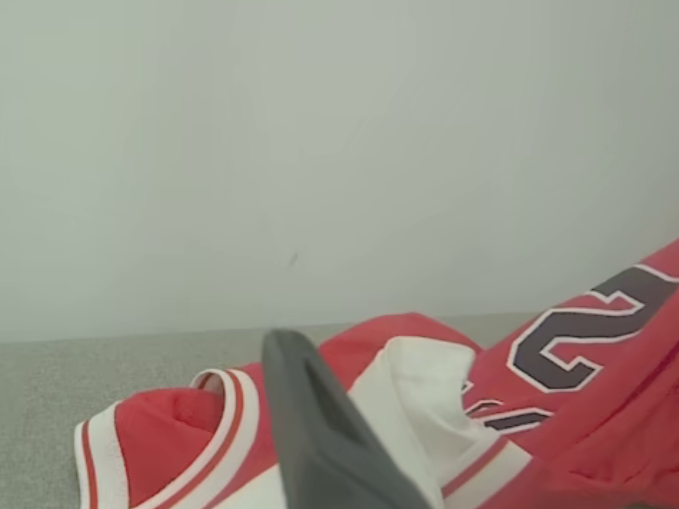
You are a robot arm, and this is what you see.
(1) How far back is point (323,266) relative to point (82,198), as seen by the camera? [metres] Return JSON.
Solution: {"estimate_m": 0.113}
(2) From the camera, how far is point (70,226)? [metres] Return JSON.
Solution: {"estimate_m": 0.584}
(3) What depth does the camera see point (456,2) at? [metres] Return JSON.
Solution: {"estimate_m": 0.665}
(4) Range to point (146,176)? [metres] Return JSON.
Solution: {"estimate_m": 0.600}
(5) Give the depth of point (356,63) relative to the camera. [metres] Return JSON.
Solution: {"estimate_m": 0.646}
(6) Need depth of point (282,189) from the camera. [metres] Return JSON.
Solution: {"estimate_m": 0.654}
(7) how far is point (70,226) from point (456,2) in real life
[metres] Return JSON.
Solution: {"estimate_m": 0.378}
